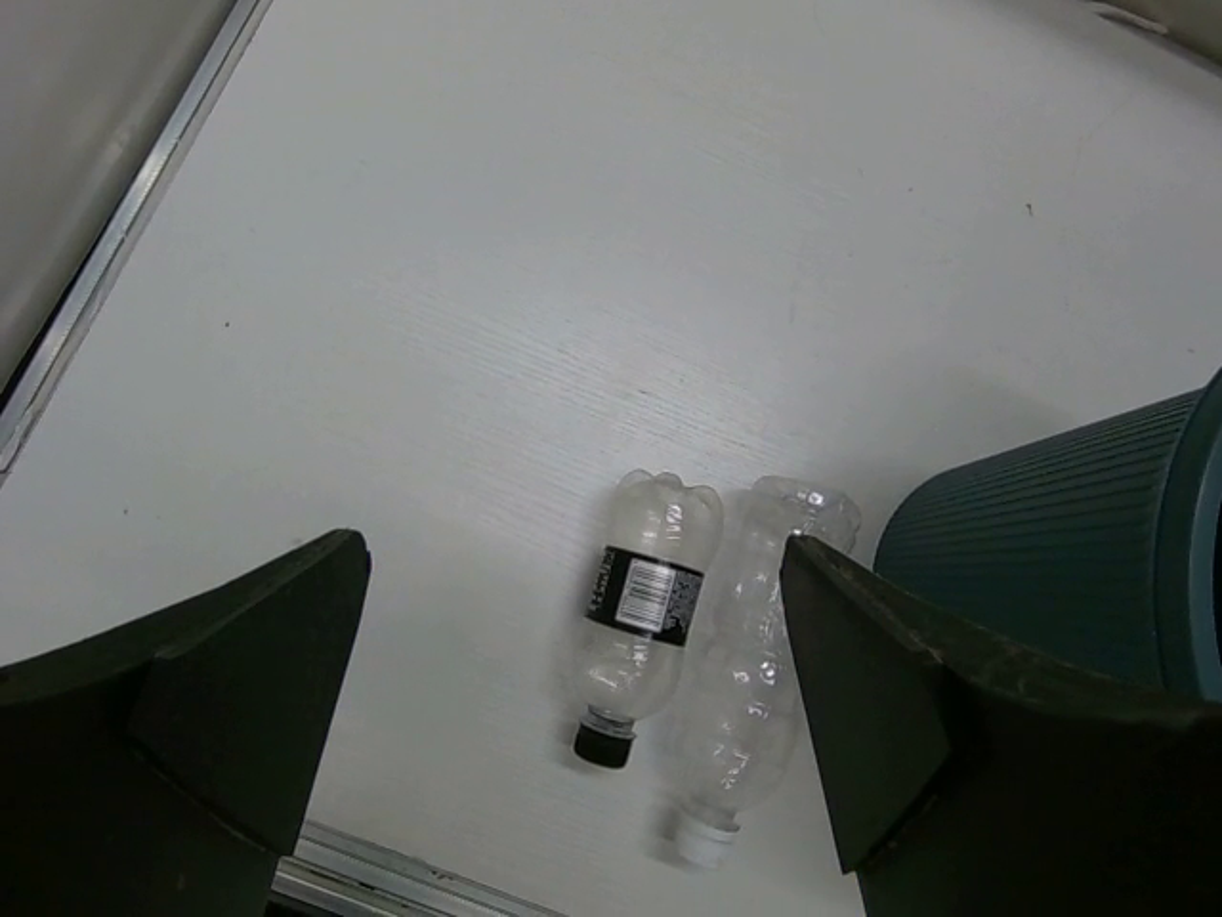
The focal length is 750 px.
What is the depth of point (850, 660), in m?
0.108
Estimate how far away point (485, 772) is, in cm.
41.7
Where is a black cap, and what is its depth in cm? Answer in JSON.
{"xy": [604, 749], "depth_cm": 38.8}
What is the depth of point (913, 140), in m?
0.504
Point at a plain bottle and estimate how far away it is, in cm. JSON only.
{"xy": [663, 533], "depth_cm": 39.0}
